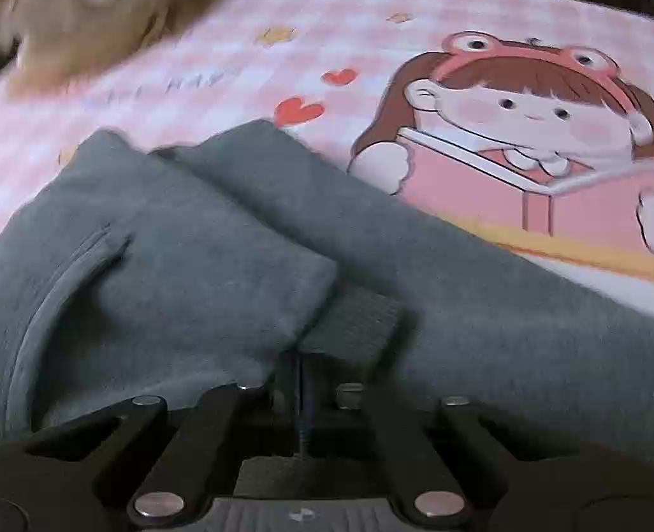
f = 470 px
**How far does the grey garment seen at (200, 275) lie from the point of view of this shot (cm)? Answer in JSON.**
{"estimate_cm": 16.0}

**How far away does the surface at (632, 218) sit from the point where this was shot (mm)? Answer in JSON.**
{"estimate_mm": 210}

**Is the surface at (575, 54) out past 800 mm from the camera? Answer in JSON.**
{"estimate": false}

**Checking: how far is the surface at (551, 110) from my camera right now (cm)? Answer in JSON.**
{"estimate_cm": 26.8}

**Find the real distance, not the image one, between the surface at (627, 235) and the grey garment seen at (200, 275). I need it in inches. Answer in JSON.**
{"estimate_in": 7.9}

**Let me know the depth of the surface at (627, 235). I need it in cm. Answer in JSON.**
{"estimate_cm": 20.4}

